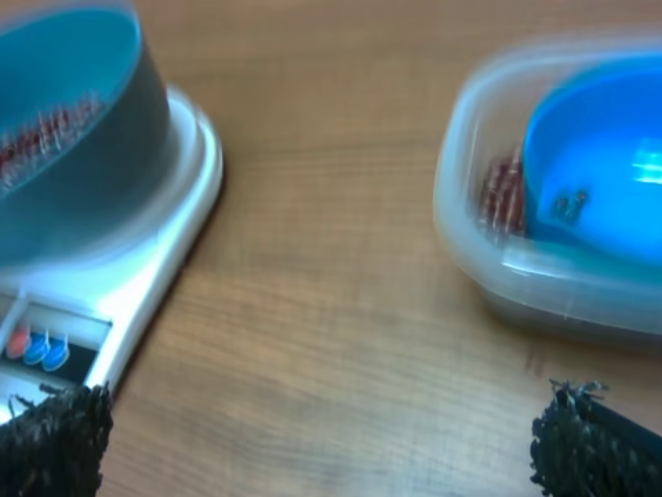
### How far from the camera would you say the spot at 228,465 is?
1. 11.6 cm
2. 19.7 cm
2

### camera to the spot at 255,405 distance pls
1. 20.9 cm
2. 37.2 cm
1

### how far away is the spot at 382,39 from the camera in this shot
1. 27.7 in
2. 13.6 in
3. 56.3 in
2

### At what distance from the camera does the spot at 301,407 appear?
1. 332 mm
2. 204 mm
2

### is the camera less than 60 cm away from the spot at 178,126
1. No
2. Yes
2

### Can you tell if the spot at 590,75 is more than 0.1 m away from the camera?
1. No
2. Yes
2

